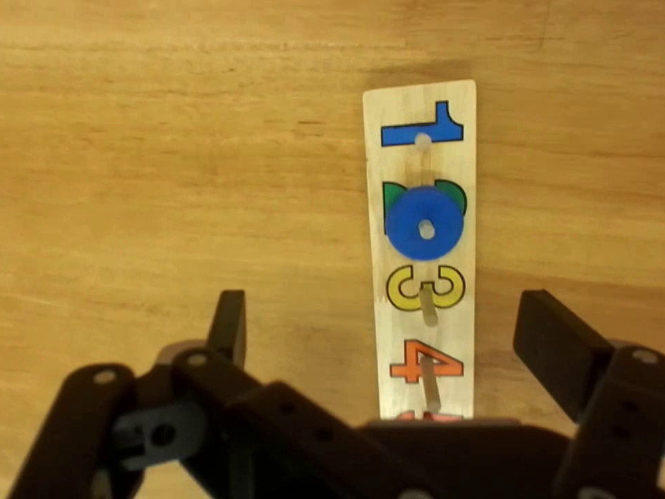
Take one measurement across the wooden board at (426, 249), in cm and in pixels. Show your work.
Real size ≈ 5.4 cm
Endpoints: (371, 251), (474, 249)
Size in the image = √((474 - 371)² + (251 - 249)²) = 103 px
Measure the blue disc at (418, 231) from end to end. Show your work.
Real size ≈ 3.8 cm
Endpoints: (400, 253), (448, 196)
Size in the image = √((448 - 400)² + (253 - 196)²) = 75 px
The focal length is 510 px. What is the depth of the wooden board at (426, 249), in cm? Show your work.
Distance from the camera = focal length · real size / size in the image = 510 · 5.4 / 103 = 26.7 cm
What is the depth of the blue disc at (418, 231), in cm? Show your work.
Distance from the camera = focal length · real size / size in the image = 510 · 3.8 / 75 = 25.8 cm
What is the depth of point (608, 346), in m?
0.127
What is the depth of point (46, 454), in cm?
8.4
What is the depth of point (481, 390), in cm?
30.1
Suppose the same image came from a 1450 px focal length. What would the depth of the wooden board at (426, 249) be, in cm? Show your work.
Distance from the camera = focal length · real size / size in the image = 1450 · 5.4 / 103 = 76.0 cm
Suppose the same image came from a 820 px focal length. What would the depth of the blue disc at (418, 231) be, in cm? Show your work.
Distance from the camera = focal length · real size / size in the image = 820 · 3.8 / 75 = 41.5 cm
